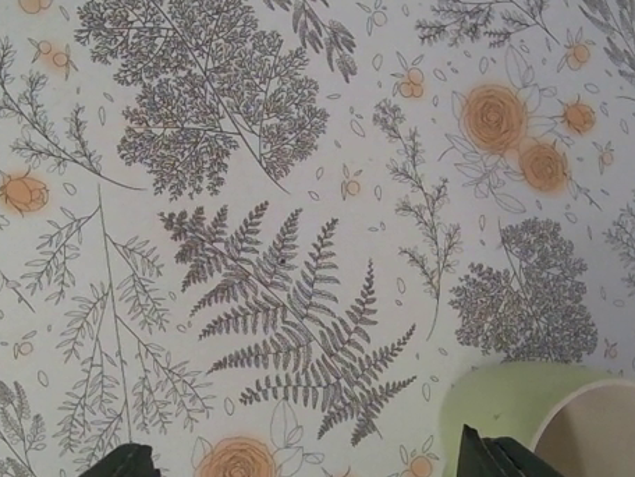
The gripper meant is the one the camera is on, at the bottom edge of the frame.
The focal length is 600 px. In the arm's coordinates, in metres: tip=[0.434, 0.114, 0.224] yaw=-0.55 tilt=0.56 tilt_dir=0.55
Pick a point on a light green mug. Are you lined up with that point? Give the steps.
Light green mug: at (567, 445)
Where the gripper would land: (212, 352)
Offset right in the image ≈ 0.179 m
Offset up in the image ≈ -0.051 m
Image right, in the arm's axes = (cos(yaw), sin(yaw)) = (cos(-0.55), sin(-0.55)) = (0.853, -0.523)
Image up, in the arm's axes = (-sin(yaw), cos(yaw)) = (0.523, 0.853)
Move = offset right · image right + offset up · image up = 0.179 · (0.853, -0.523) + (-0.051) · (0.523, 0.853) = (0.126, -0.137) m
Goal = tip + move = (0.434, 0.114) + (0.126, -0.137) = (0.560, -0.023) m
Length of the move = √(0.126² + (-0.137)²) = 0.186 m
Lined up (within 0.02 m)? 0.186 ≥ 0.02, so no
